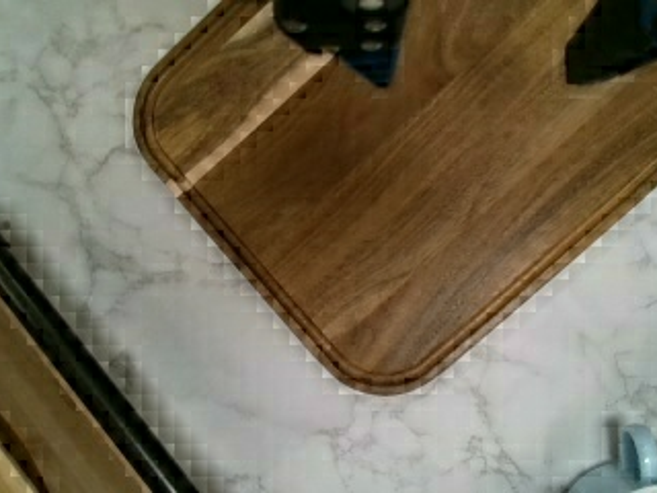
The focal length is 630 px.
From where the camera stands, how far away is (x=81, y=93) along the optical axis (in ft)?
1.676

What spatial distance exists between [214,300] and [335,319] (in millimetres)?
96

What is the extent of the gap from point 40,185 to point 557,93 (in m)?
0.400

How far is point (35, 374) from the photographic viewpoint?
0.452 m

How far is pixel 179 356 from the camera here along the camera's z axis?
0.486 m

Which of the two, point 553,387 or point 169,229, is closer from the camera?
point 553,387

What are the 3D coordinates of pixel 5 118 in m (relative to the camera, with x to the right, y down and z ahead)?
(-0.259, -0.103, 0.520)

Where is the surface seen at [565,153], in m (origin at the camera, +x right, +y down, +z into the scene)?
(0.167, -0.066, 0.440)

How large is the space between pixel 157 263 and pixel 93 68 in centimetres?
16.4

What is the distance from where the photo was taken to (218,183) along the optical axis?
476mm

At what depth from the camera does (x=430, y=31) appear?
46.0 cm

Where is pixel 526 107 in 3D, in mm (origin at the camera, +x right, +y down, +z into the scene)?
(141, -99, 446)

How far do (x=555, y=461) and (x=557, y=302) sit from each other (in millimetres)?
111

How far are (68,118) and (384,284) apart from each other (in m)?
0.283

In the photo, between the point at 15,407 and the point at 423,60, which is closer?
the point at 15,407

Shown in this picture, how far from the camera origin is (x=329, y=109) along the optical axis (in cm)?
46.7

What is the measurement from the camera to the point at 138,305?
493 mm

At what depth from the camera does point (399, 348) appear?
1.468ft

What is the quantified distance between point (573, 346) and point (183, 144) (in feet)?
1.057

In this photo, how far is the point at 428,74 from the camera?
458mm

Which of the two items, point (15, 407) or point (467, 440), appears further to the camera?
point (467, 440)
